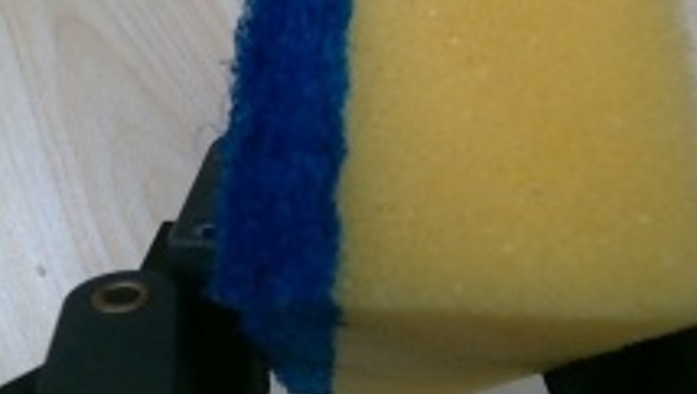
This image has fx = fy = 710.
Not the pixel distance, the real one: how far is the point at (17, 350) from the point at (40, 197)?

Just about 3.5 centimeters.

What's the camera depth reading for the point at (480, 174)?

That's 5.1 centimeters.

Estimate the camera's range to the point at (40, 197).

About 16.6 centimeters from the camera.

